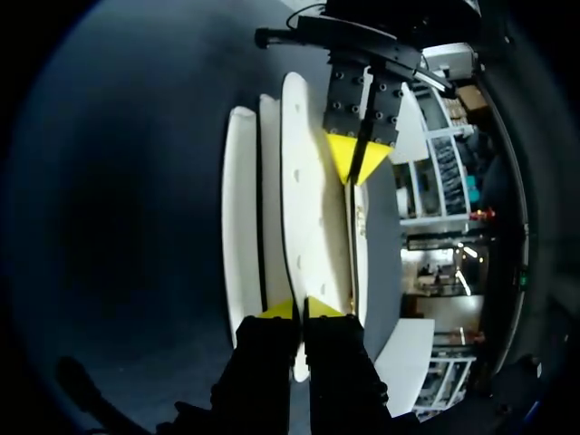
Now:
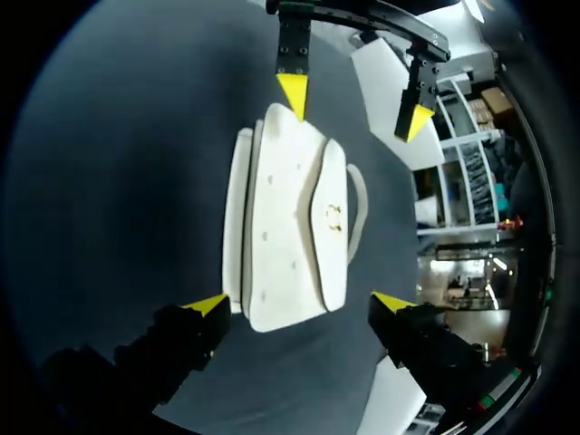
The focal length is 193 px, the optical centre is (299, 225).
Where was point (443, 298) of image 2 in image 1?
[414, 286]
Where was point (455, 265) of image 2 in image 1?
[423, 253]
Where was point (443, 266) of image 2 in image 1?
[411, 255]
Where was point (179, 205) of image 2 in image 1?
[153, 214]
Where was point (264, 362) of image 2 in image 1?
hidden
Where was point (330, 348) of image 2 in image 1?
hidden
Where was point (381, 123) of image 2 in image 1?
hidden
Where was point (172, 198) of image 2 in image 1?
[142, 204]
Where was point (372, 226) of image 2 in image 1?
[366, 223]
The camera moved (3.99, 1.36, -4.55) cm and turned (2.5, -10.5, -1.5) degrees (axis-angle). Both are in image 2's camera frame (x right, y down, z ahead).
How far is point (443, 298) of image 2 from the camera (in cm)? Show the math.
Match in image 1: (414, 286)
Lens distortion: too large to triangulate
Estimated depth ≈ 290.8 cm
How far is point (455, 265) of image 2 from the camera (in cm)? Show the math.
Match in image 1: (423, 253)
Lens distortion: too large to triangulate
Estimated depth ≈ 264.5 cm
